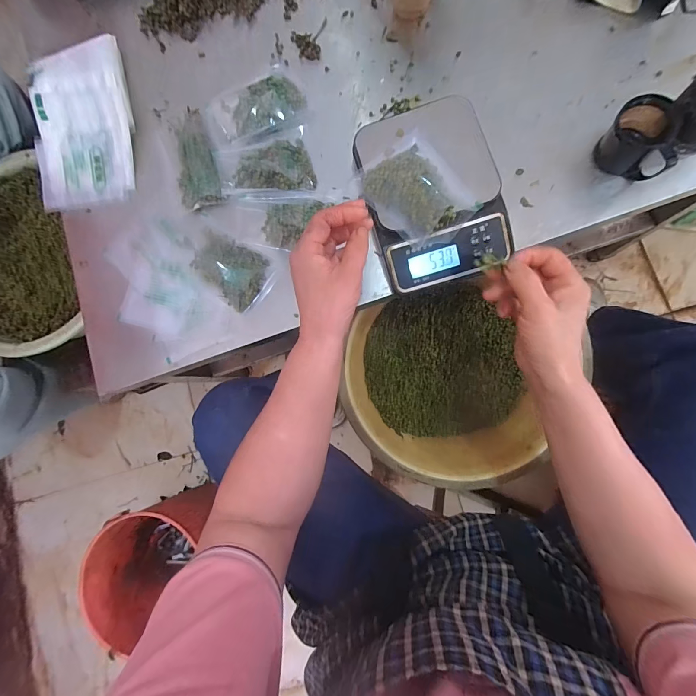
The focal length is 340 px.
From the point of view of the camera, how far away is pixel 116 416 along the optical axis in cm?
99.0

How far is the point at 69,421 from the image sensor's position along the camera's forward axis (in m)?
1.017

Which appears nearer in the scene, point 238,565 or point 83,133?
point 238,565

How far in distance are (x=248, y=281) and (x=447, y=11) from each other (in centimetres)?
47.7

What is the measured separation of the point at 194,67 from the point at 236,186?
22.2 cm

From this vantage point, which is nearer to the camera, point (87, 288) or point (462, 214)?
point (462, 214)

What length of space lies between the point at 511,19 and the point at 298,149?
344 millimetres

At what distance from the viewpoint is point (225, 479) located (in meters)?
0.353

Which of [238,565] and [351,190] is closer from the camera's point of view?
[238,565]

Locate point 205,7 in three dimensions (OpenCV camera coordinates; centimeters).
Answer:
(-22.3, -53.2, 53.8)

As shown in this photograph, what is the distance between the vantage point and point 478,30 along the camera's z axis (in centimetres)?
48.2

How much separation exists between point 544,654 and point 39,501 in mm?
1328

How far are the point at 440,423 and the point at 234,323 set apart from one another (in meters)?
0.412

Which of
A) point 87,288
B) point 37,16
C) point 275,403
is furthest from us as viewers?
point 37,16

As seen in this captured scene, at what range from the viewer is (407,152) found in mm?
410

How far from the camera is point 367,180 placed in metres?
0.407

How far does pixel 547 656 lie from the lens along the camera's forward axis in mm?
229

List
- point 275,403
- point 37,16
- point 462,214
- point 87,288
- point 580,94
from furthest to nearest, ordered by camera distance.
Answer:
point 37,16 > point 87,288 > point 580,94 > point 462,214 > point 275,403

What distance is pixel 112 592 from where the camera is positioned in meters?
0.752

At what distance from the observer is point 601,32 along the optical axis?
0.457 m

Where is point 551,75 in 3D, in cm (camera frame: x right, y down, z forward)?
(27.4, -36.8, 46.5)

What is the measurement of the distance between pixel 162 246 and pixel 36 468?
1.018m

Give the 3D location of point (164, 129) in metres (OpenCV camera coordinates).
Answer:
(-0.277, -0.330, 0.521)
